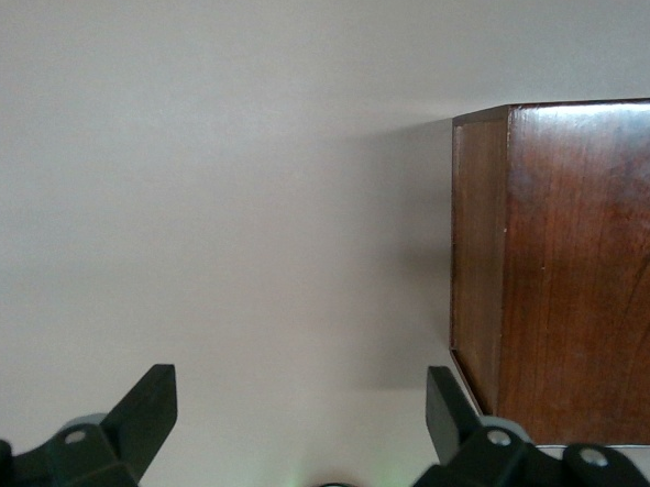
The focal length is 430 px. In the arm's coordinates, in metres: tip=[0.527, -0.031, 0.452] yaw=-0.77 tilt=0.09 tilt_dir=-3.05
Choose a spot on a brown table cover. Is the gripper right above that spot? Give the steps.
Brown table cover: at (588, 278)
Spot straight below the gripper: (339, 221)
Offset right in the image ≈ 0.243 m
Offset up in the image ≈ -0.028 m
Image right, in the arm's axes = (cos(yaw), sin(yaw)) = (cos(-0.77), sin(-0.77)) = (0.718, -0.696)
Image up, in the arm's axes = (-sin(yaw), cos(yaw)) = (0.696, 0.718)
Move = offset right × image right + offset up × image up = 0.243 × (0.718, -0.696) + (-0.028) × (0.696, 0.718) = (0.155, -0.189) m
Goal = tip + move = (0.527, -0.031) + (0.155, -0.189) = (0.682, -0.220) m
Distance to move = √(0.155² + (-0.189)²) = 0.244 m
Lined up (within 0.02 m)? 0.244 ≥ 0.02, so no
